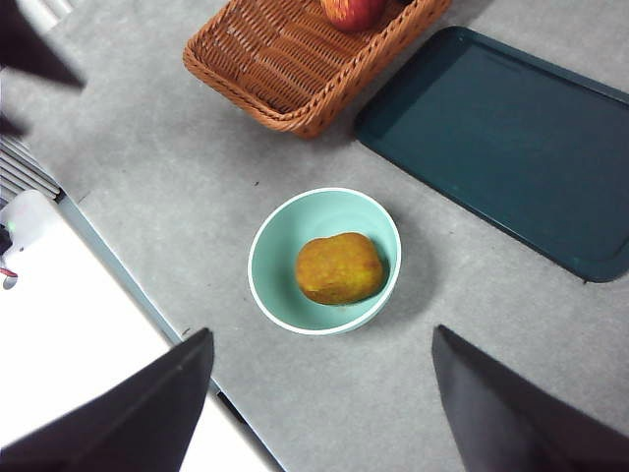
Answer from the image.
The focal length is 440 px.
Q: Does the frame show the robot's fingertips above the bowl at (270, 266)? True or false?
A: False.
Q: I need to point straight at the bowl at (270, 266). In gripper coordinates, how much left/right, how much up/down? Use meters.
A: Left by 0.043 m; down by 0.087 m.
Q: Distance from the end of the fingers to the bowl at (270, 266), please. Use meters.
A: 0.250 m.
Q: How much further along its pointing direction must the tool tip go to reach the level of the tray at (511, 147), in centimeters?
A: 28.5 cm.
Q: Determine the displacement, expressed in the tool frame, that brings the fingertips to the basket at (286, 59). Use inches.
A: Left by 1.6 in; up by 3.0 in; forward by 17.2 in.
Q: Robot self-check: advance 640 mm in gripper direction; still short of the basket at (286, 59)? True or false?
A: False.
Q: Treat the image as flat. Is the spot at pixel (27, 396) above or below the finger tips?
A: Below.
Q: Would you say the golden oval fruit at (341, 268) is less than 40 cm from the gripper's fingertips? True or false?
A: True.
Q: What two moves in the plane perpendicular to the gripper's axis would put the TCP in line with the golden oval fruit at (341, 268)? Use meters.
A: Right by 0.014 m; down by 0.076 m.
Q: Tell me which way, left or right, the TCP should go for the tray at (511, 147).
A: Right.
